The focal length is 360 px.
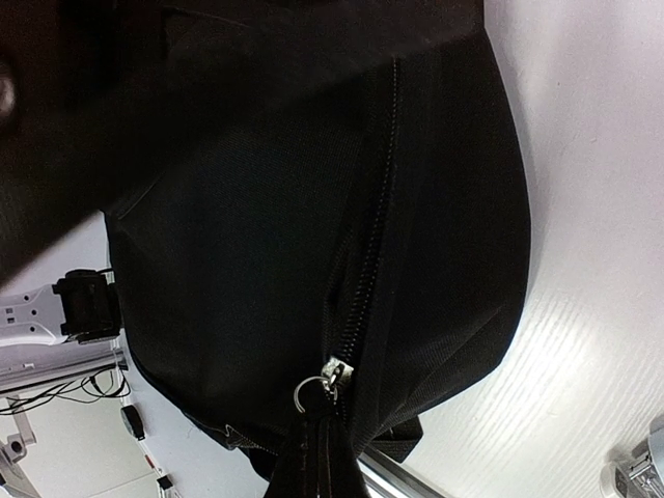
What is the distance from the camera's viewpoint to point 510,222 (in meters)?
0.16

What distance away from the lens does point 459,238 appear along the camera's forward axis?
15.3 cm

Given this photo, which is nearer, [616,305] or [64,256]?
[616,305]

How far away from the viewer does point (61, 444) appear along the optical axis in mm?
1060

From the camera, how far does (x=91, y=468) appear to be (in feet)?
3.86

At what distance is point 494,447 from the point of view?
0.19 m

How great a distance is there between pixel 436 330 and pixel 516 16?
0.589 feet

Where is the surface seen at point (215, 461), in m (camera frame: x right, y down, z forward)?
(-0.161, 0.311, 0.448)

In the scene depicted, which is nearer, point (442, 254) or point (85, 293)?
point (442, 254)

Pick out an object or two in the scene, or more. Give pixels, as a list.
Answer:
- metal slider (334, 371)

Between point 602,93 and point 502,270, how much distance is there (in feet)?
0.36

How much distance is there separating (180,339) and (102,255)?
0.47m

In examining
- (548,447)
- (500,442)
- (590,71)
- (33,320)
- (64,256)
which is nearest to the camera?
(590,71)

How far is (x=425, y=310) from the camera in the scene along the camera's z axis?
14.7 centimetres

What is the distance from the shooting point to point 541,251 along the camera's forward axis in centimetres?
16.8

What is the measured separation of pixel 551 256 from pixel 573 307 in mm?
30

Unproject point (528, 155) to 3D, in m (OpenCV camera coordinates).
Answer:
(0.109, -0.051, 0.166)

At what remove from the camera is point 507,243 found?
159 mm
